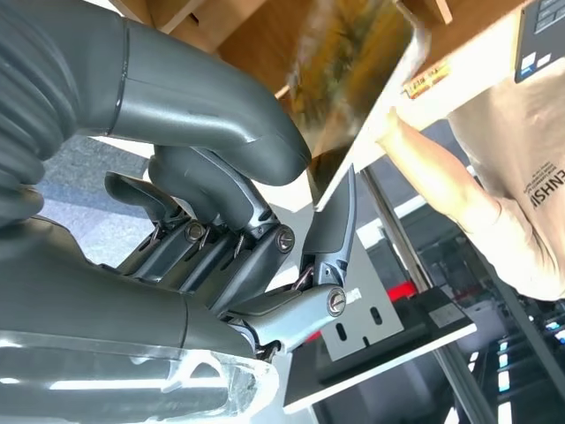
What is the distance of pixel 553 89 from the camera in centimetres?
65.1

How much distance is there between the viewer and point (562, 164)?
597 mm

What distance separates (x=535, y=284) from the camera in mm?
609

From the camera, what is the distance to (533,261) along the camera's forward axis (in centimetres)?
59.7

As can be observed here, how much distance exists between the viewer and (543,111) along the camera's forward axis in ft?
2.108

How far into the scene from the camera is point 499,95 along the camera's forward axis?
0.687 meters

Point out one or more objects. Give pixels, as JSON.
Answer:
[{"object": "gold-patterned card", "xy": [355, 62]}]
